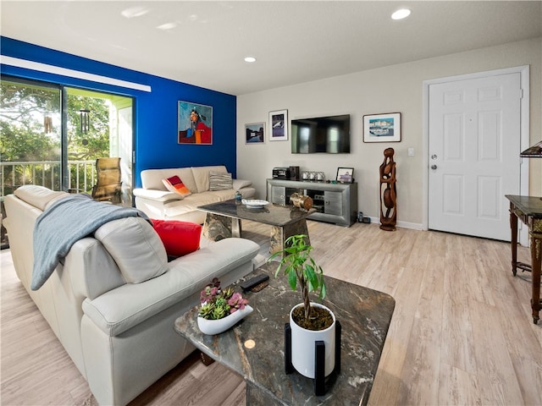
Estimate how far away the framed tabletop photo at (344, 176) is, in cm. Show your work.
Edge pixels: (336, 175), (353, 175)
Physical size ~ 27.9 cm
Size in the image = 353 - 336 = 17 px
Focal length ~ 270 px
Depth = focal length * physical size / size in the image = 270 * 27.9 / 17 = 443.1 cm
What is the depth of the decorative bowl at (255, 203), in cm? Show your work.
Edge pixels: (241, 203), (269, 203)
Physical size ~ 31.3 cm
Size in the image = 269 - 241 = 28 px
Depth = focal length * physical size / size in the image = 270 * 31.3 / 28 = 301.8 cm
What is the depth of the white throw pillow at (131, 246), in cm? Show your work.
Edge pixels: (115, 220), (155, 277)
Physical size ~ 29.5 cm
Size in the image = sqrt((155 - 115)**2 + (277 - 220)**2) = 70 px
Depth = focal length * physical size / size in the image = 270 * 29.5 / 70 = 113.8 cm
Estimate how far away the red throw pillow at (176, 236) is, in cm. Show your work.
Edge pixels: (152, 226), (201, 226)
Physical size ~ 27.2 cm
Size in the image = 201 - 152 = 49 px
Depth = focal length * physical size / size in the image = 270 * 27.2 / 49 = 149.9 cm
